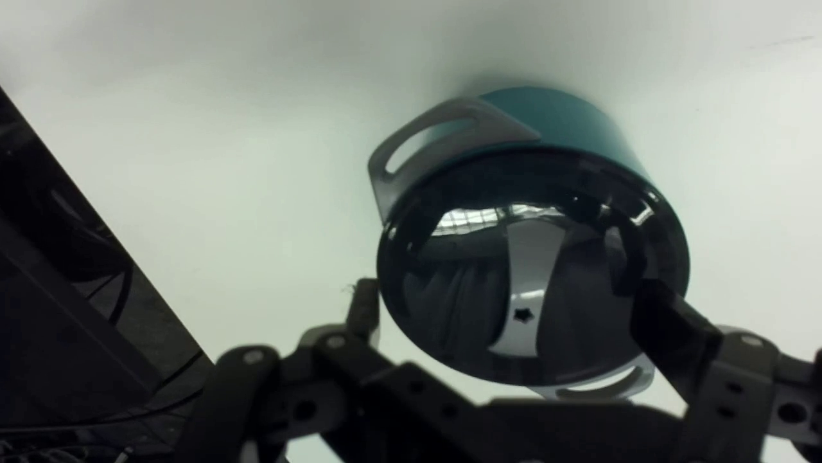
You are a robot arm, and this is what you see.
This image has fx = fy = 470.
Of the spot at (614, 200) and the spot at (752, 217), the spot at (614, 200) is higher.
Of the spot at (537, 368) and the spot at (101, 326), the spot at (537, 368) is higher.
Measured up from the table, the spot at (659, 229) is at 3.4 in.
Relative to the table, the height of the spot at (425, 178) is 3.5 in.
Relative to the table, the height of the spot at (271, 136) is 0.0 in.
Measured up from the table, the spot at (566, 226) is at 3.6 in.
